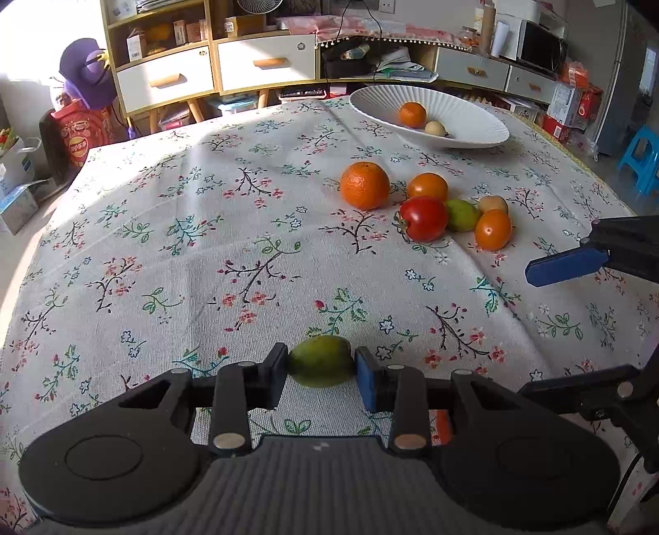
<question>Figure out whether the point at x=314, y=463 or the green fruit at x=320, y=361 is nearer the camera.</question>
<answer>point at x=314, y=463</answer>
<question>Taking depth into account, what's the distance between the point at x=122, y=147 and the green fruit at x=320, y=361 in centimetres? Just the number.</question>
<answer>44.7</answer>
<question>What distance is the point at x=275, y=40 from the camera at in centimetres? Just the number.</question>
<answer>84.6</answer>
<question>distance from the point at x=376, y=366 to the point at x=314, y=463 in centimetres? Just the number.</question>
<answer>7.0</answer>
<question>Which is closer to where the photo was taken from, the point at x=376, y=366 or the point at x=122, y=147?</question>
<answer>point at x=376, y=366</answer>
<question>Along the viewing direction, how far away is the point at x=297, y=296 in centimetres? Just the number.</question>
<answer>19.7</answer>
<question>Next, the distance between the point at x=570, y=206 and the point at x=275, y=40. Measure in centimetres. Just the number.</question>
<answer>107.4</answer>
